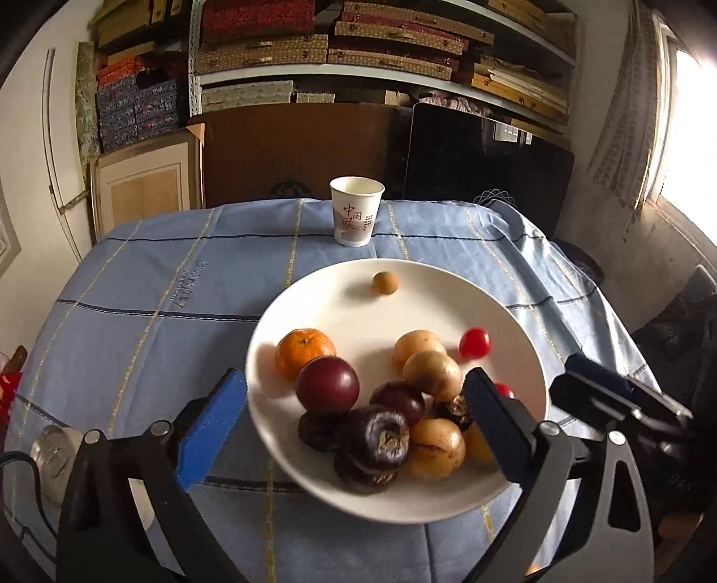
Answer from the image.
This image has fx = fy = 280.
If the purple plum were shoved sideways into the red tomato at (475, 343), which side of the purple plum would take the hit, left or right, as the camera sees it?
=> right
To tow the red tomato at (475, 343) closer to the centre of the photo, which side of it should the rope be tied to, left or right?
=> left
Of the statements the small brown fruit at (384, 284) is nearer or the purple plum is nearer, regarding closeness to the lens, which one holds?
=> the purple plum is nearer
